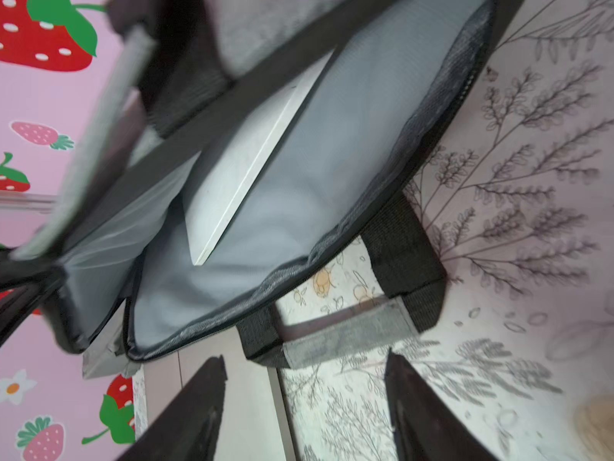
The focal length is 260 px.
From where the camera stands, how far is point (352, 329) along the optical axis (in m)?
0.17

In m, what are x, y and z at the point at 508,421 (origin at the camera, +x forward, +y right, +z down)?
(0.111, 0.085, 0.075)

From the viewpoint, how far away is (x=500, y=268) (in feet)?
0.37

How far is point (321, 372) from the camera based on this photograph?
0.19 metres

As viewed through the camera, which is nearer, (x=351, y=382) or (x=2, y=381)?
(x=351, y=382)

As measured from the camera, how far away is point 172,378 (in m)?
0.39

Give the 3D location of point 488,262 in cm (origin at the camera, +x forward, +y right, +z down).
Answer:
(11.6, 8.0, 1.3)

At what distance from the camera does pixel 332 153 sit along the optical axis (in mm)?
130

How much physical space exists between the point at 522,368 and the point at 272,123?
14.0 cm

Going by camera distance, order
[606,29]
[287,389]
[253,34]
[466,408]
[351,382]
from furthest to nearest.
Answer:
[287,389] > [351,382] > [466,408] > [606,29] > [253,34]

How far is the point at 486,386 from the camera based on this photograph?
0.12 m

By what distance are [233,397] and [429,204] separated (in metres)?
0.25

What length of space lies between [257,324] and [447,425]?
16.3 centimetres

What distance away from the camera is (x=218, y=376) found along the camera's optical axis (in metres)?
0.09

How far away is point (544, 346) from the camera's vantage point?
10.3 centimetres

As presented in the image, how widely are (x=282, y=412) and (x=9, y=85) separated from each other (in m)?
0.64

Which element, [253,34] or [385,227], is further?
[385,227]

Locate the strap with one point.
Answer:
(242, 103)
